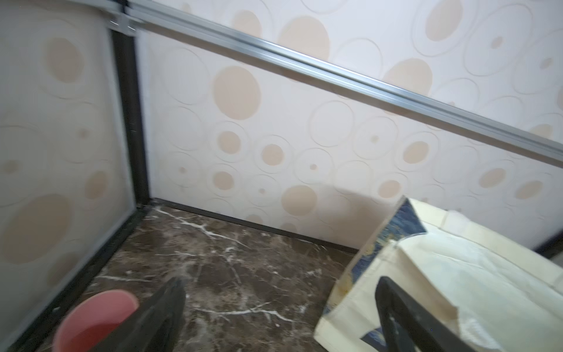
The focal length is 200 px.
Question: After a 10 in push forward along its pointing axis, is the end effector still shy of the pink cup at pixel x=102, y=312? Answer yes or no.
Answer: No

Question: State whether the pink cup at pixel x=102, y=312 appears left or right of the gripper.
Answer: Left

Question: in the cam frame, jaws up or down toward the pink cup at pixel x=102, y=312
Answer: Down

